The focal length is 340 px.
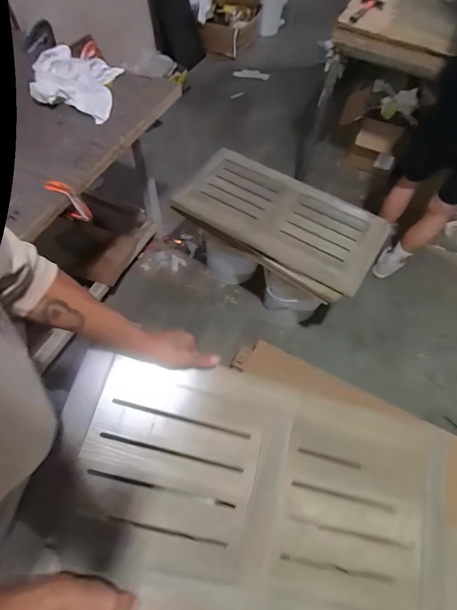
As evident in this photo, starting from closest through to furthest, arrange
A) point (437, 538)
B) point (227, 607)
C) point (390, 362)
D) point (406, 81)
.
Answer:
point (227, 607) → point (437, 538) → point (390, 362) → point (406, 81)

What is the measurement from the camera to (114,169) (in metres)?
1.701

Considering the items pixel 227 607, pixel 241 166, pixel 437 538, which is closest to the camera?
pixel 227 607

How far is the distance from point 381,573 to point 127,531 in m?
0.466

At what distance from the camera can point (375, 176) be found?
2.040m

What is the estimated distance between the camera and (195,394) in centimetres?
62.9

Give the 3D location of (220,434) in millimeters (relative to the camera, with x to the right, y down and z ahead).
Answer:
(-15, 236, 618)

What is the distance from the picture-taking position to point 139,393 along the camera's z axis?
60.7 cm

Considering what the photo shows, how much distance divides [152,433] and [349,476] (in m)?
0.379

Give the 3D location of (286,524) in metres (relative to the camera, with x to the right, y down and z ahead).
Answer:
(0.103, 0.386, 0.595)

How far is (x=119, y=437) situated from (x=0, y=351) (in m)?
0.314

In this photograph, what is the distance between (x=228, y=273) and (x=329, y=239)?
56.0 centimetres

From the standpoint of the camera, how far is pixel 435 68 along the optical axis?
4.186 feet

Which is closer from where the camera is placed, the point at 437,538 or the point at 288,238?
the point at 437,538

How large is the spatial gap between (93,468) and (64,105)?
3.271 ft

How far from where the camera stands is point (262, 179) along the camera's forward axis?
4.520 ft

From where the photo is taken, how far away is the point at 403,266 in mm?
1705

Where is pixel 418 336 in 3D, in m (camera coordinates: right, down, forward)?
(0.851, 0.140, 1.520)

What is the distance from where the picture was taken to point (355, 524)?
628 mm

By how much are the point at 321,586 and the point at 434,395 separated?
1.184 metres

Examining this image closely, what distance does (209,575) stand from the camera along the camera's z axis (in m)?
0.537

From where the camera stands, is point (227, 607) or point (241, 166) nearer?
point (227, 607)

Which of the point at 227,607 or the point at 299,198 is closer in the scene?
the point at 227,607
